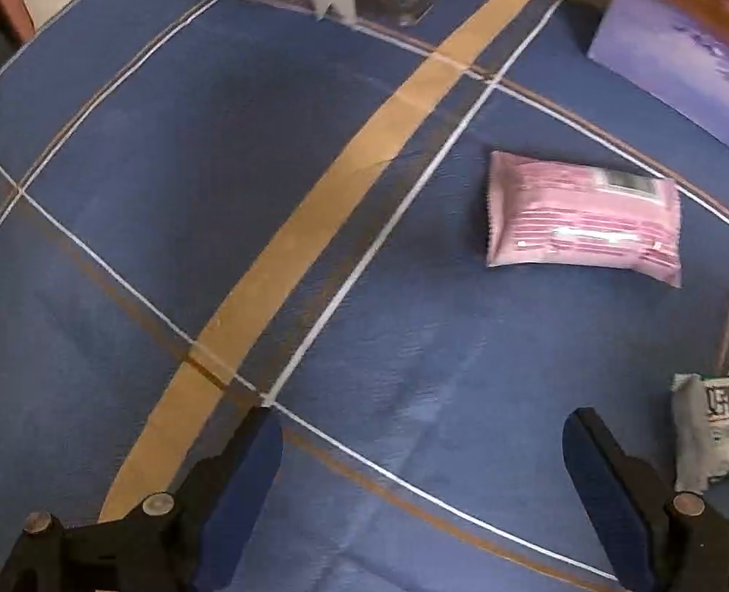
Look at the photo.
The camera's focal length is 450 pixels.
<question>Distance of the point at (622, 315) from the lens? Report lengths in meters. Reply in plain English.</question>
<answer>The distance from the camera to the point at (622, 315) is 0.20 metres.</answer>
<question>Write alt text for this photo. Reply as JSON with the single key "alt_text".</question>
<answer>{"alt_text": "Two dark gripper fingers over a blue surface with crossing lines, with a pink packet and part of a purple box nearby."}</answer>
<question>Does the camera see the point at (647, 126) from a shorter distance than the point at (157, 37)?</question>
<answer>Yes.</answer>
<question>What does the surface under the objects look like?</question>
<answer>It is a dark blue covering with white, tan and brown lines crossing it.</answer>
<question>Tell me if the flat pink plastic packet at (584, 231) is farther away than the point at (143, 203).</question>
<answer>No.</answer>
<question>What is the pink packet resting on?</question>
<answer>The blue cloth</answer>
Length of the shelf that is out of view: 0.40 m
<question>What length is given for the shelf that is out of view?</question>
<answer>0.40 m</answer>
<question>I need to know if the point at (600, 183) is closer than 0.095 metres to the camera.</question>
<answer>No.</answer>
